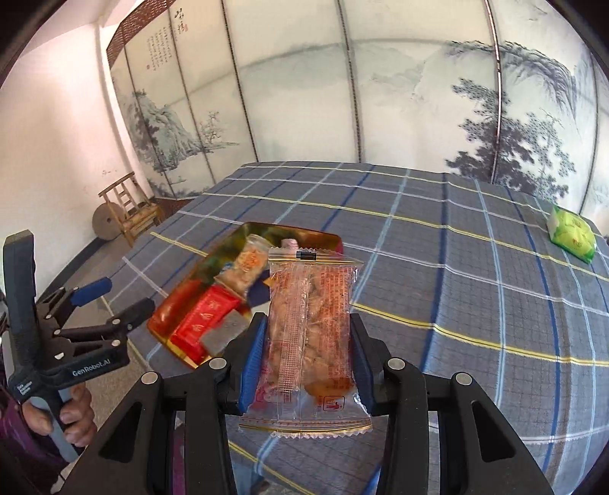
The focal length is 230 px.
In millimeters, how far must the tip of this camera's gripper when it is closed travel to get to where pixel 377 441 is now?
147

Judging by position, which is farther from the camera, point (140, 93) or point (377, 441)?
point (140, 93)

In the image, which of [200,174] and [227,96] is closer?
[227,96]

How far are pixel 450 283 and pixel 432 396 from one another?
0.267 m

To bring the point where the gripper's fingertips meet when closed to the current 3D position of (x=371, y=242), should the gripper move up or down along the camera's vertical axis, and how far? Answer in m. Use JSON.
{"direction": "up", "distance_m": 0.062}

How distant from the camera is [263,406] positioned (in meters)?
0.089

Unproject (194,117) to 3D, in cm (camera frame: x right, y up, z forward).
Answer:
(-65.4, 82.9, 108.5)

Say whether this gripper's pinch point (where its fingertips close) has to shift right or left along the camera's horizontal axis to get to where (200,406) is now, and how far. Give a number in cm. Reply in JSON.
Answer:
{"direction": "left", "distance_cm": 3.3}

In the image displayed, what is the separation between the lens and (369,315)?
10.58 inches

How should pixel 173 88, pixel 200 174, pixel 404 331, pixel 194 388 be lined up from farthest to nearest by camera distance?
pixel 200 174 → pixel 173 88 → pixel 404 331 → pixel 194 388

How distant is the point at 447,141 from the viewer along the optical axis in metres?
0.588

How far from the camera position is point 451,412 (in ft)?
0.173

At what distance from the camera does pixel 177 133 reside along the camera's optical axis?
1.202m

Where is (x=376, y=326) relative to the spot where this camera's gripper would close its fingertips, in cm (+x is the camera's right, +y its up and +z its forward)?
(8.1, -4.3, 12.6)

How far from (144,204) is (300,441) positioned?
90.90 inches

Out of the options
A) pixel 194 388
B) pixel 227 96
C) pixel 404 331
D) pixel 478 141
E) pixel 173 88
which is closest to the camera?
pixel 194 388

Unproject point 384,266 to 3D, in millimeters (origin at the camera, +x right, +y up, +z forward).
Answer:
(115, -12, 325)

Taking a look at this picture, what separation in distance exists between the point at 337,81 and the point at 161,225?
733mm

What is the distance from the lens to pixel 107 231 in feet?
6.890

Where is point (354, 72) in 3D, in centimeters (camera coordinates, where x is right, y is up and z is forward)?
(16.2, 61.5, 58.6)

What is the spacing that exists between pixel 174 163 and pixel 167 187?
30.0 centimetres

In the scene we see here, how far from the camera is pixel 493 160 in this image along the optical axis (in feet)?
1.736

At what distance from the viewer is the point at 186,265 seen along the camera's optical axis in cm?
40.3

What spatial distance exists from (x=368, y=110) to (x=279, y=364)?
819 millimetres

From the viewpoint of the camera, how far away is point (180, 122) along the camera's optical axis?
113.6 centimetres

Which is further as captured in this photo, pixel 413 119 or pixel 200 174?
pixel 200 174

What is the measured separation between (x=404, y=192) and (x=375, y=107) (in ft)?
1.251
